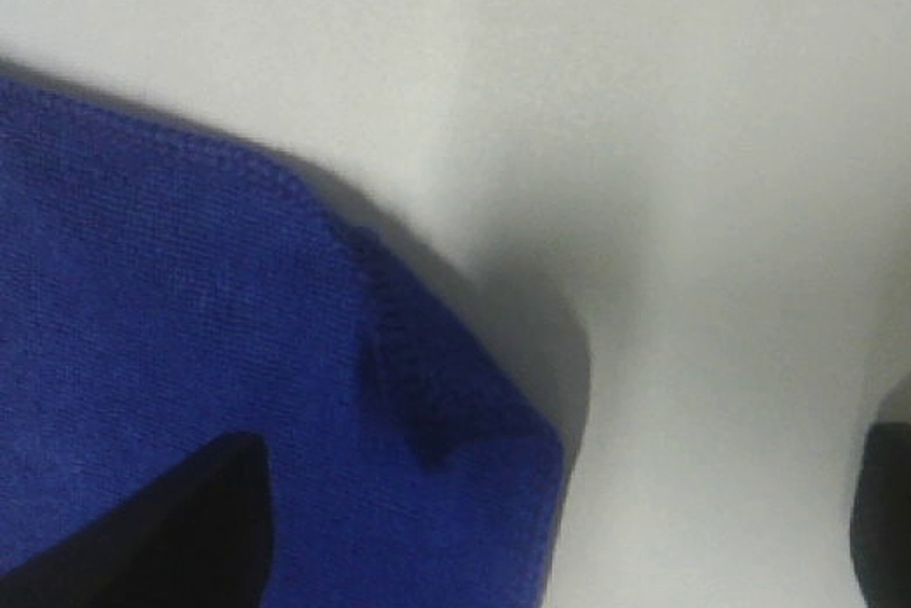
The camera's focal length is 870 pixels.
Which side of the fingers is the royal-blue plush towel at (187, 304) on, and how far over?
6.2 cm to the left.
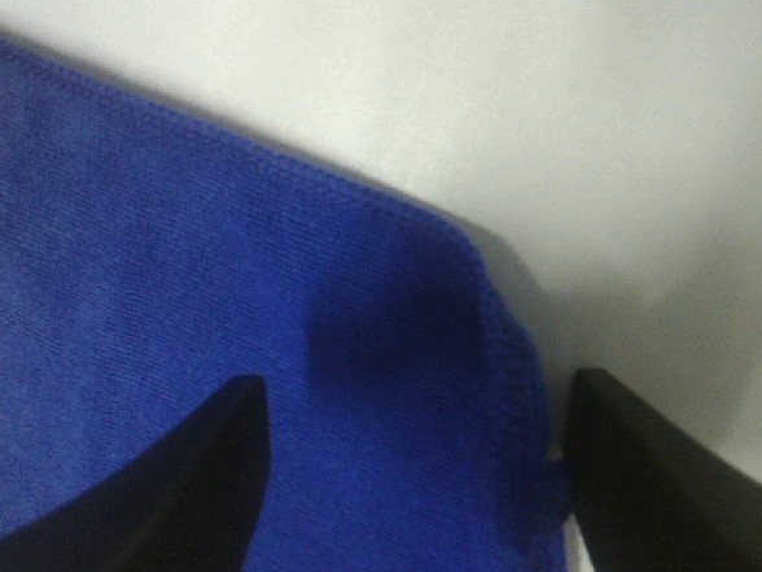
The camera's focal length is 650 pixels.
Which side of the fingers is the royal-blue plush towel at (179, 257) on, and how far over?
4.8 cm to the left.
